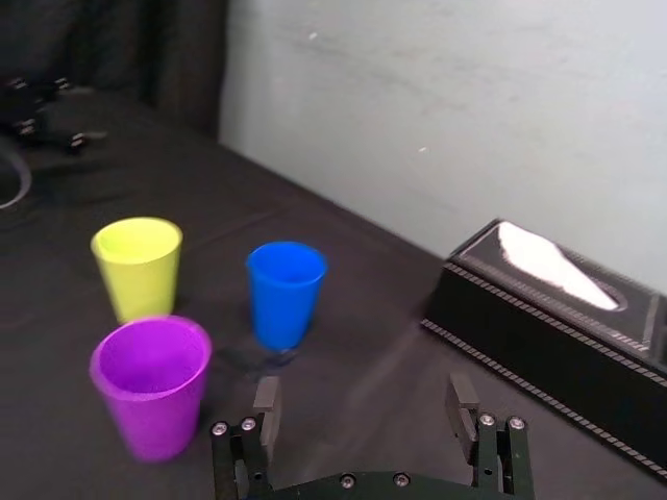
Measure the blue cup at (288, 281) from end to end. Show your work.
True size: about 9.5 cm
Edges: (284, 242), (296, 345)
Size in pixels = sqrt((296 - 284)^2 + (345 - 242)^2) = 104 px
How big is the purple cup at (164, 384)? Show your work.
True size: about 8.8 cm
Edges: (131, 322), (192, 437)
Size in pixels = sqrt((192 - 131)^2 + (437 - 322)^2) = 130 px
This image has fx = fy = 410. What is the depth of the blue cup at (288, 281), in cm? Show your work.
Distance = focal length * true size / size in pixels = 410 * 9.5 / 104 = 37.5 cm
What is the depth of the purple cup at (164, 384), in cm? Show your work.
Distance = focal length * true size / size in pixels = 410 * 8.8 / 130 = 27.8 cm
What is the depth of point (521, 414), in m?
0.365
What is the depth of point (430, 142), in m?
0.781
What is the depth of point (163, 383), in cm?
29.5
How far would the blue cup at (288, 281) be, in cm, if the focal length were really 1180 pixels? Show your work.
Distance = focal length * true size / size in pixels = 1180 * 9.5 / 104 = 107.8 cm
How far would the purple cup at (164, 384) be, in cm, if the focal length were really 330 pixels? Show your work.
Distance = focal length * true size / size in pixels = 330 * 8.8 / 130 = 22.3 cm
